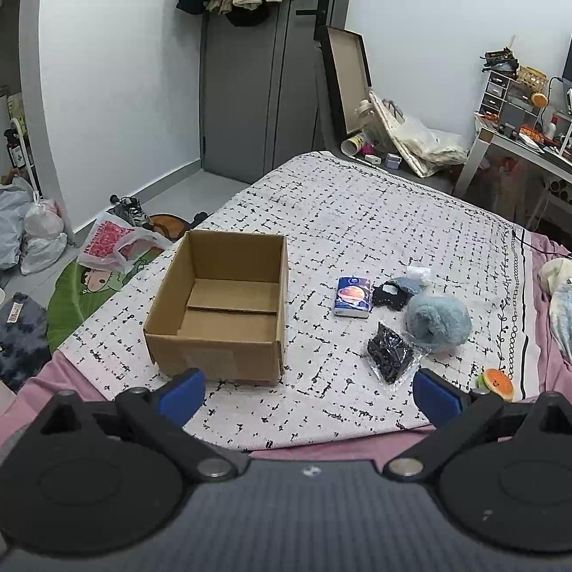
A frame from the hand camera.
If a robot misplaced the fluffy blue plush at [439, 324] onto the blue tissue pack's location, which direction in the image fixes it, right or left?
Right.
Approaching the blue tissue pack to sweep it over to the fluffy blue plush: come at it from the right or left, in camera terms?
Left.
